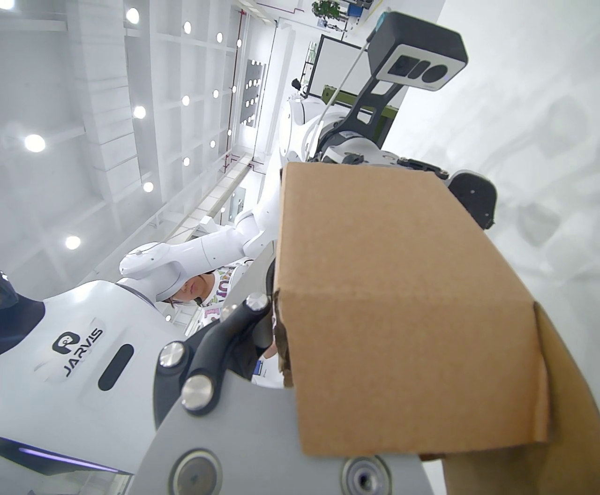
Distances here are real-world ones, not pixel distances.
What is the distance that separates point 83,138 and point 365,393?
16.651 ft

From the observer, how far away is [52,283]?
3416mm

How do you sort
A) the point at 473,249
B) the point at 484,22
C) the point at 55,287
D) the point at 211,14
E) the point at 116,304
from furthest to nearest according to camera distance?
the point at 211,14 > the point at 55,287 > the point at 116,304 > the point at 484,22 > the point at 473,249

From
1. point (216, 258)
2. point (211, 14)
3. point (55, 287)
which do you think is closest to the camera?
point (216, 258)

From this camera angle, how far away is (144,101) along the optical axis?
419.0 centimetres

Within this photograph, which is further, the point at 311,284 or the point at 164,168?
the point at 164,168

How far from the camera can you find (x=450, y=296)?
61mm

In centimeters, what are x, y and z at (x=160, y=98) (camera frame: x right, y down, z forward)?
(-273.3, -277.2, 441.1)

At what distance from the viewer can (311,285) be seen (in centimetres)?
6.2

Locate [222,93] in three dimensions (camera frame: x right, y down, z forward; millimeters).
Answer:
(-2022, -3941, 6148)

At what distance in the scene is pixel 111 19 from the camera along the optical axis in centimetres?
298.4

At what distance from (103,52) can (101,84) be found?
0.463 m

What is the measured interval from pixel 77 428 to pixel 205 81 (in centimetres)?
674.5

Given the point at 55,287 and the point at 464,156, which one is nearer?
the point at 464,156

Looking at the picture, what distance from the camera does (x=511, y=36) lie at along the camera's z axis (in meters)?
0.217

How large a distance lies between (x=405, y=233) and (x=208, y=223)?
6014mm

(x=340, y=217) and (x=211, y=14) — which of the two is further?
(x=211, y=14)

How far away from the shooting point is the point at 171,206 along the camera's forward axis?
223.65 inches

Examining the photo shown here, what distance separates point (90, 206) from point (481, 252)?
17.344 feet

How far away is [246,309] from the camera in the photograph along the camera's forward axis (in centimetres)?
8.1

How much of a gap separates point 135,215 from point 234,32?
17.502 ft

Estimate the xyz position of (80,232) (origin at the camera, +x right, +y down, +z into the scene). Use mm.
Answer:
(-3757, -29, 3735)

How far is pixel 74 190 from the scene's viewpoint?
3.511m
